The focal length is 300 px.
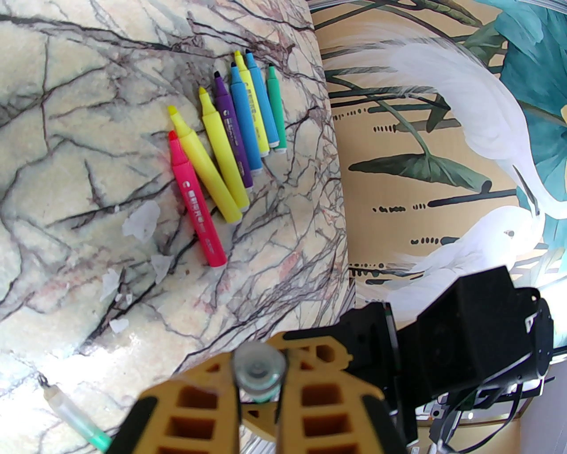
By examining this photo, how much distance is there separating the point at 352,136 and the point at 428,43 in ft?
1.010

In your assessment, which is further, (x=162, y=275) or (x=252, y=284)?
(x=252, y=284)

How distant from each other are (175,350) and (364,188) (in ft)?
1.910

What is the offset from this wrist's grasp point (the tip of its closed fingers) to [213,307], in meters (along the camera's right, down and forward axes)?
(-0.035, 0.036, 0.168)

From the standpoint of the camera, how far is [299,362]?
8.0 centimetres

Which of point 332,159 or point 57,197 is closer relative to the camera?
point 57,197

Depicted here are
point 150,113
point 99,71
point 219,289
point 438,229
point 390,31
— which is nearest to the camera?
point 99,71

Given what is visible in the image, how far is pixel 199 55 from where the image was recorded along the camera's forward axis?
24.3 cm

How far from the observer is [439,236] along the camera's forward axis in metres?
0.608

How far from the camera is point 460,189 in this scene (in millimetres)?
553

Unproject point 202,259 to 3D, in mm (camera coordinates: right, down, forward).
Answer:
(-47, 35, 250)

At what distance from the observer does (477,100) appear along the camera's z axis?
1.545 feet

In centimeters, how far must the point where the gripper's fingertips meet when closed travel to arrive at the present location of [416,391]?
11.0

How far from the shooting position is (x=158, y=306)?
0.204 metres

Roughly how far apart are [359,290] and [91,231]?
72.4 centimetres

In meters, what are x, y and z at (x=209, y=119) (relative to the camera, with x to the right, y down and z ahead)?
(-0.042, -0.085, 0.246)

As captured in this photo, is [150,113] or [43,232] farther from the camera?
[150,113]

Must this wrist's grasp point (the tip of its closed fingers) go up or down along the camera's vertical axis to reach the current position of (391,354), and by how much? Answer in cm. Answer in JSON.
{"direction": "down", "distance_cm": 3.0}

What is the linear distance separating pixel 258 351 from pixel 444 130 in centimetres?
66.4

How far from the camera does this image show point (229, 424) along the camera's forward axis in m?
0.052

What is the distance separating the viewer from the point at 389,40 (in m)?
0.529

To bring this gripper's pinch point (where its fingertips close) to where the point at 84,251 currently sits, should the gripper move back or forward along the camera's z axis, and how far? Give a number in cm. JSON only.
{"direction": "forward", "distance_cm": 6.4}

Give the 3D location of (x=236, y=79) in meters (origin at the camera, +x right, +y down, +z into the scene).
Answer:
(-0.022, -0.142, 0.280)

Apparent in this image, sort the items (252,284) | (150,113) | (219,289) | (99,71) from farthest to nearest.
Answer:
1. (252,284)
2. (219,289)
3. (150,113)
4. (99,71)

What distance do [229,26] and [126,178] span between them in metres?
0.222

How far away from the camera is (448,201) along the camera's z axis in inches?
22.65

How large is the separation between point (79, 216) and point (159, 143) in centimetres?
8.5
